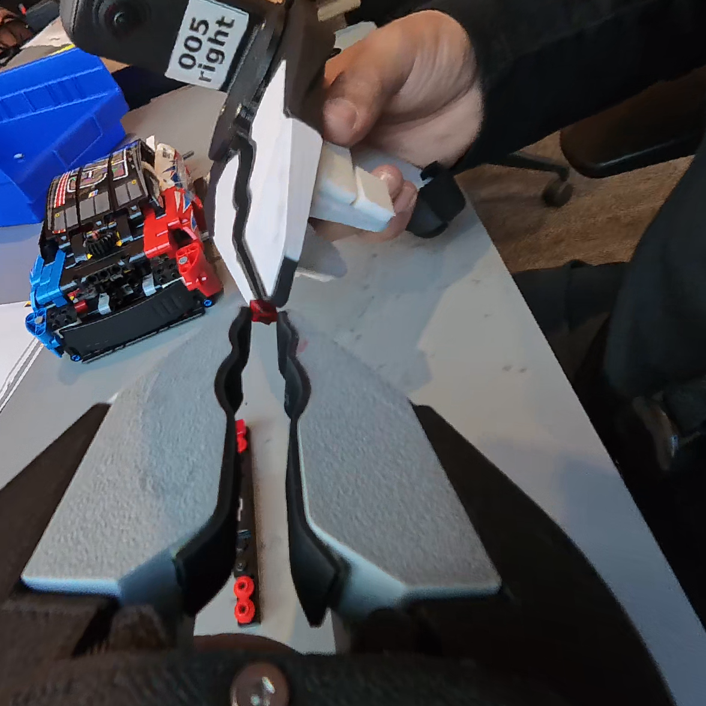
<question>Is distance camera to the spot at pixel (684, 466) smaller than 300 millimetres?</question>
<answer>yes</answer>
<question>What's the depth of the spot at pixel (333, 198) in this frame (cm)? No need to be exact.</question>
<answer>18 centimetres</answer>
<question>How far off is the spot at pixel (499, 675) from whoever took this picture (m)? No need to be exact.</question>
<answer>0.06 metres</answer>
